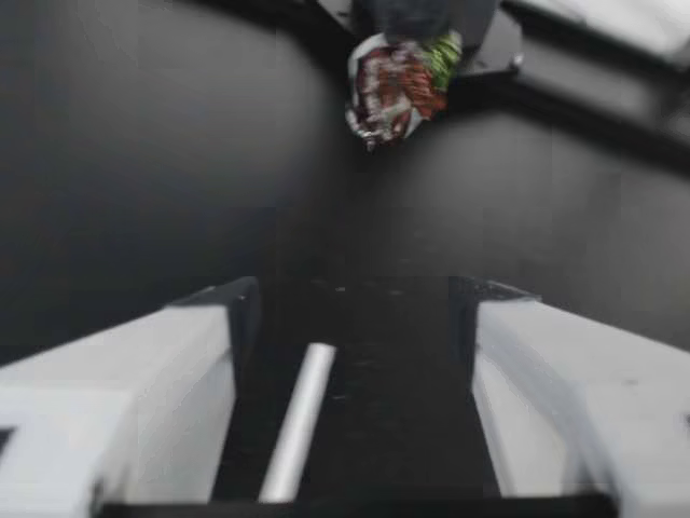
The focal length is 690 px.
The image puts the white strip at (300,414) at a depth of 33.1 centimetres.
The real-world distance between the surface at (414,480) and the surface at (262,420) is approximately 7.7 centimetres.
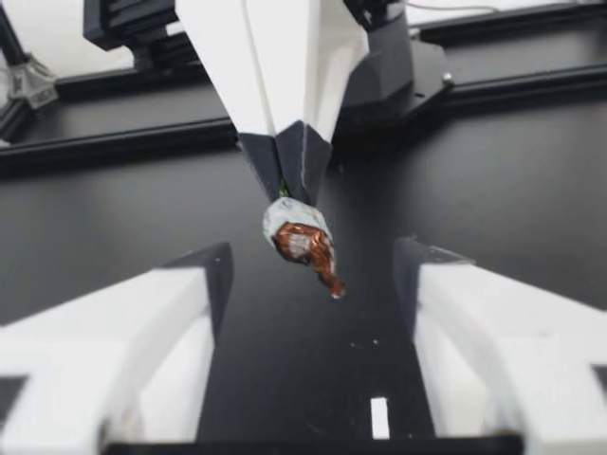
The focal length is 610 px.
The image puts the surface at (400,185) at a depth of 52.4 centimetres.
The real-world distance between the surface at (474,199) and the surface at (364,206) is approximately 9.0 centimetres.
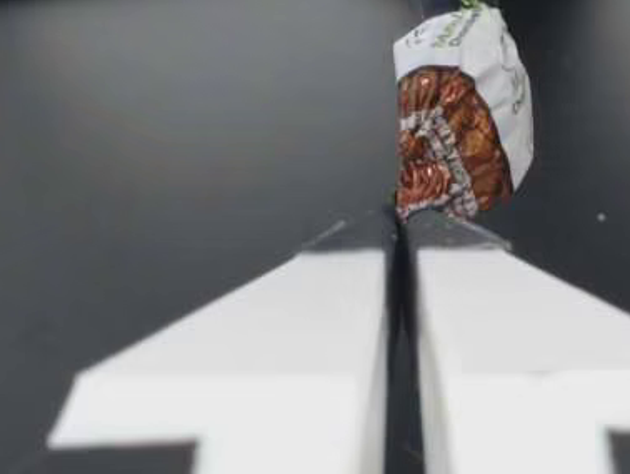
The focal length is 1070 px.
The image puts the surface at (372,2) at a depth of 54.9 centimetres.
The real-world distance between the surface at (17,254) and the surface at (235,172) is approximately 10.0 centimetres.
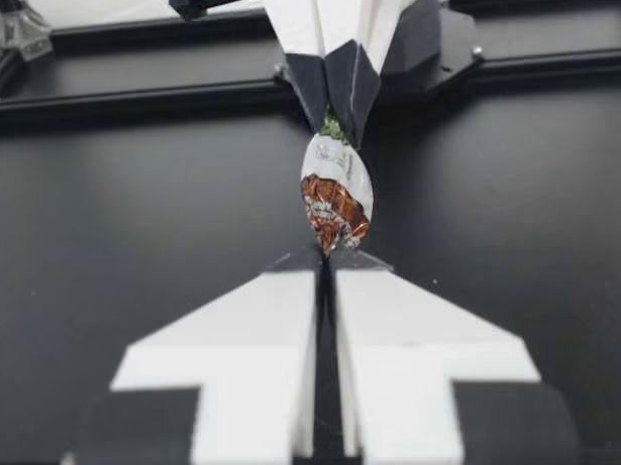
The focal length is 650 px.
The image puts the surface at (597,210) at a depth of 44.8 centimetres.
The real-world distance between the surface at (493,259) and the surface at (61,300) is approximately 30.2 centimetres.
